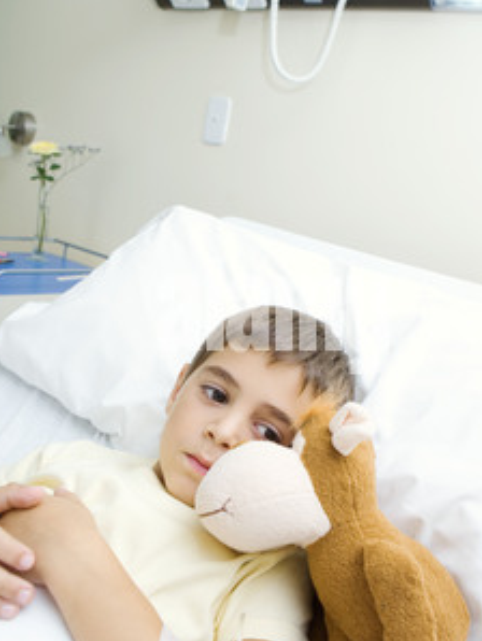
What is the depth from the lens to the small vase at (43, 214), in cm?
170.6
